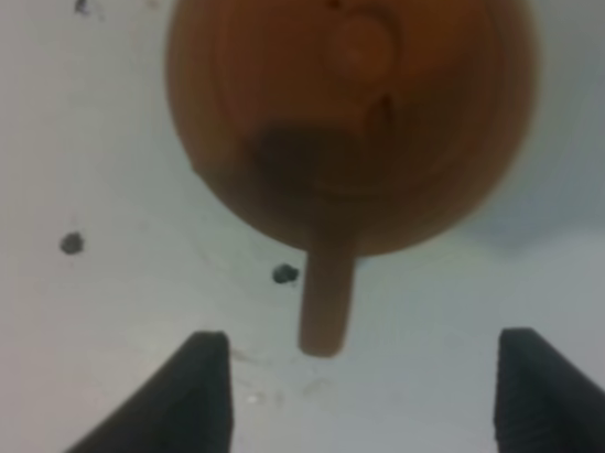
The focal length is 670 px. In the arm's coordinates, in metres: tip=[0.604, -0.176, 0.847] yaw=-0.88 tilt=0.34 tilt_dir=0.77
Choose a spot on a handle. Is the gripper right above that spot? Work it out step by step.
Handle: pixel (324, 303)
Where the gripper would land: (346, 268)
Gap right in the image ~ -0.007 m
Gap up in the image ~ -0.010 m
Image right, in the arm's axes = (cos(yaw), sin(yaw)) = (cos(-0.88), sin(-0.88)) = (0.637, -0.771)
Image up, in the arm's axes = (-sin(yaw), cos(yaw)) = (0.771, 0.637)
Move = gap right * image right + gap up * image up = -0.007 * (0.637, -0.771) + (-0.010) * (0.771, 0.637) = (-0.012, -0.001) m
Goal = tip + move = (0.604, -0.176) + (-0.012, -0.001) = (0.592, -0.177) m
Length of the move = sqrt((-0.012)**2 + (-0.001)**2) = 0.012 m
Lined up (within 0.02 m)? 0.012 < 0.02, so yes
